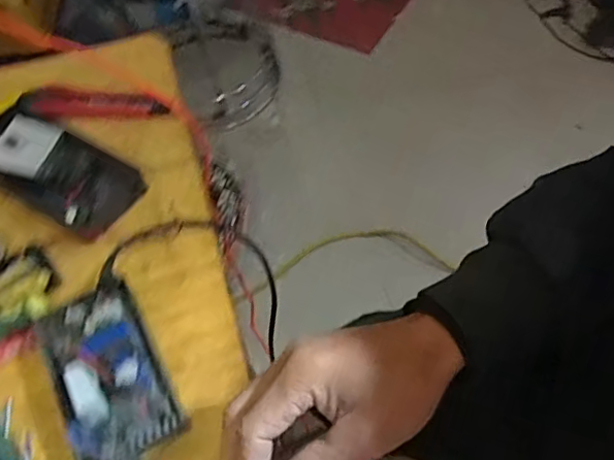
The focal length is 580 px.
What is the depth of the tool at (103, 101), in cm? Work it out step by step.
Edges: (19, 104), (164, 104)
True size parallel to the image plane ≈ 14.5 cm
Size in pixels = 164 - 19 = 145 px
Depth = focal length · true size / size in pixels = 580 · 14.5 / 145 = 58.0 cm
